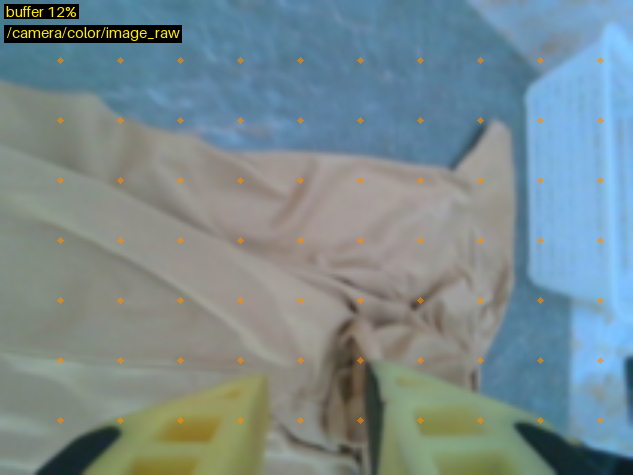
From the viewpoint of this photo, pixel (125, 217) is 8.4 inches away.
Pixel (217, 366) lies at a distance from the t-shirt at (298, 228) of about 4.3 inches.
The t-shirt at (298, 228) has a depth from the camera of 11.3 inches.
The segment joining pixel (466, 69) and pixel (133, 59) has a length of 14.5 inches.
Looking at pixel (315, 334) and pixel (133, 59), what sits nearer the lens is pixel (133, 59).
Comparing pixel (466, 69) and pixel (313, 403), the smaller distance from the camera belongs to pixel (313, 403).
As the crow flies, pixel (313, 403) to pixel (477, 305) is 9.9 inches.
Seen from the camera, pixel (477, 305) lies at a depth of 17.0 inches.
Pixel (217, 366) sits 9.5 inches from the camera.
